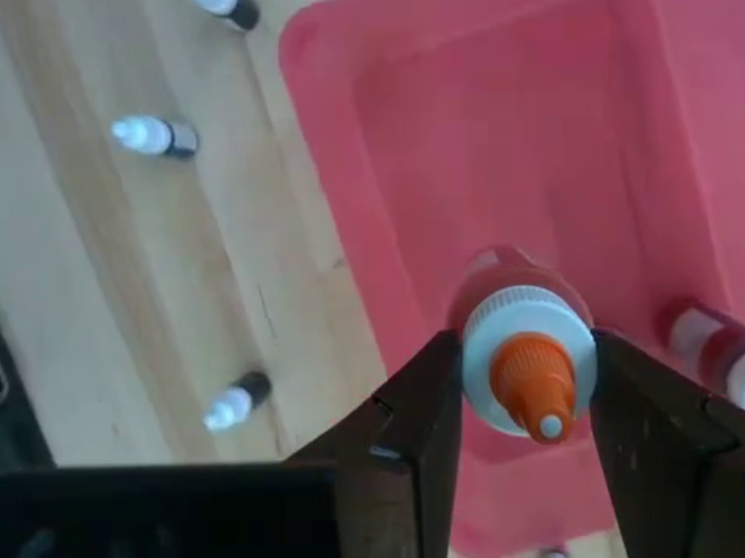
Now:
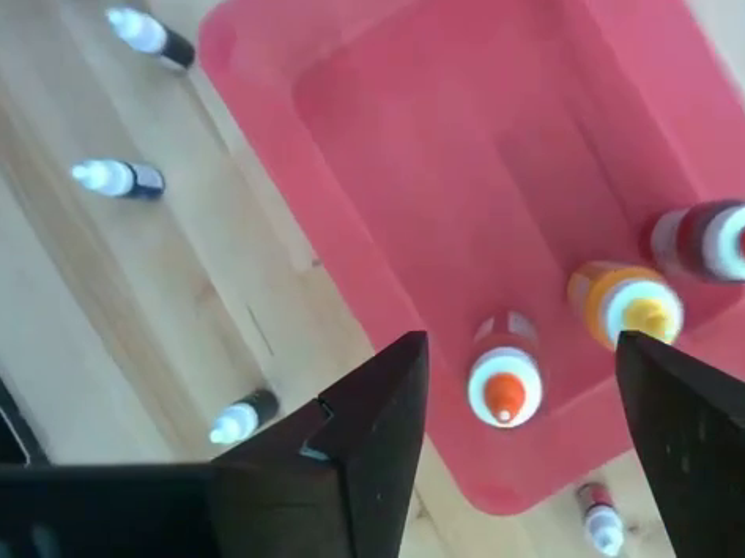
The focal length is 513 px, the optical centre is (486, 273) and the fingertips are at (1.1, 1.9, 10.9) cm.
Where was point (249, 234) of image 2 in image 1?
[277, 219]
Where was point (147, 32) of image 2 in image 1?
out of view
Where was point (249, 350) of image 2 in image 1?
[252, 331]
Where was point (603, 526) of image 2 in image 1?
out of view
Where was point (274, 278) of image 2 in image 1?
[294, 269]
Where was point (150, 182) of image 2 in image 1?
[185, 143]
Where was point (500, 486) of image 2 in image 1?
[478, 529]
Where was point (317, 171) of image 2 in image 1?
[361, 173]
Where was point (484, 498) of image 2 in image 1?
[461, 539]
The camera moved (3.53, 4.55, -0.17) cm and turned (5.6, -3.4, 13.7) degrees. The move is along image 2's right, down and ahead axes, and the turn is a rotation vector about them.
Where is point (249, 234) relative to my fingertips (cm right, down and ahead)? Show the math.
Match in image 1: (277, 219)
Lens distortion: small
With the camera's turn undone = (277, 219) rotated by (-5.6, 3.4, -13.7) degrees = (311, 316)
Disparity in y = 316 − 234 = 82 px
Pixels from centre = 316 − 273 = 43 px
Depth = (focal length × move down − pixels from centre × move ahead) ÷ disparity = (513 × 4.55 − 43 × (-0.17)) ÷ 82 = (2334.15 − (-7.31)) ÷ 82 = 2341.46 ÷ 82 = 28.6 cm
Right of the camera = (x − centre x) × depth ÷ focal length = (249 − 486) × 28.6 ÷ 513 = -13.2 cm
Down from the camera = (y − centre y) × depth ÷ focal length = (234 − 273) × 28.6 ÷ 513 = -2.2 cm
Offset = (right, down, depth) − fingertips = (-13.2, -2.2, 28.6) − (1.1, 1.9, 10.9) = (-14.3, -4.1, 17.7) cm
Is that point where the fingertips would close? no
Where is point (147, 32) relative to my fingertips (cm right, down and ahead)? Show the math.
Match in image 1: out of view, so can't triangulate
Estimated depth ≈ 24.6 cm
Right of the camera ≈ -16.5 cm
Down from the camera ≈ -11.7 cm
Offset = (right, down, depth) − fingertips = (-16.5, -11.7, 24.6) − (1.1, 1.9, 10.9) = (-17.6, -13.6, 13.7) cm
Is that point where the fingertips would close? no
